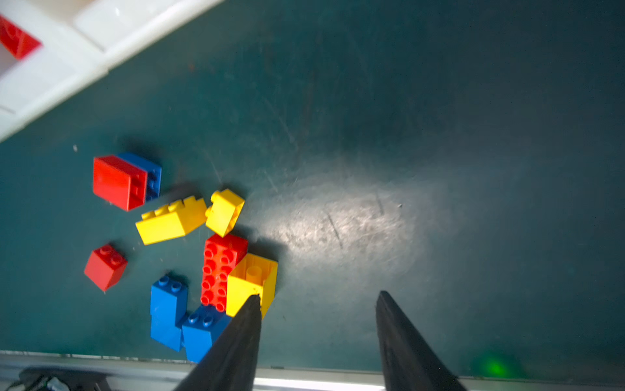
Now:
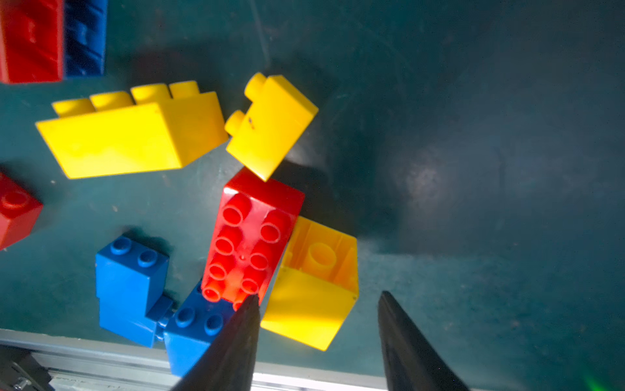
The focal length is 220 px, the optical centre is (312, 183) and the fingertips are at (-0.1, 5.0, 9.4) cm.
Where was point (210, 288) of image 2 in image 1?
[204, 296]
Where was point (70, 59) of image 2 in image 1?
[147, 195]
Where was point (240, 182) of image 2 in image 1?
[212, 237]
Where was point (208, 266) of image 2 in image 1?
[202, 283]
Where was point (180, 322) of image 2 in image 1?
[191, 319]
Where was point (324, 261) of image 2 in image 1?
[253, 273]
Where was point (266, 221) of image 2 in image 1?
[223, 255]
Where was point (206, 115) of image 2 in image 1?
[196, 210]
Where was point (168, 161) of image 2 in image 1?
[180, 232]
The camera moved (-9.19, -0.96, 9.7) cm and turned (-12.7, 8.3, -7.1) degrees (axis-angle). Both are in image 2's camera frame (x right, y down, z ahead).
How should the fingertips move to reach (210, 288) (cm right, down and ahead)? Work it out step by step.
Same point in image 1: (204, 296)
Lens distortion: small, but non-square pixels can throw off triangulation
Depth by eye ≈ 10.7 cm
Right of the camera ≈ -5.0 cm
Down from the camera ≈ 4.8 cm
From the fingertips = (right, down, depth) - fingertips = (-5.0, 4.8, 10.7) - (-0.1, 5.0, 9.4) = (-4.9, -0.2, 1.3) cm
Between the fingers? maybe
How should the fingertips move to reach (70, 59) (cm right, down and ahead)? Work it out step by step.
Same point in image 1: (147, 195)
Lens distortion: small, but non-square pixels can throw off triangulation
Depth by eye ≈ 8.1 cm
Right of the camera ≈ -9.0 cm
Down from the camera ≈ -4.3 cm
From the fingertips = (right, down, depth) - fingertips = (-9.0, -4.3, 8.1) - (-0.1, 5.0, 9.4) = (-8.9, -9.3, -1.3) cm
Between the fingers? no
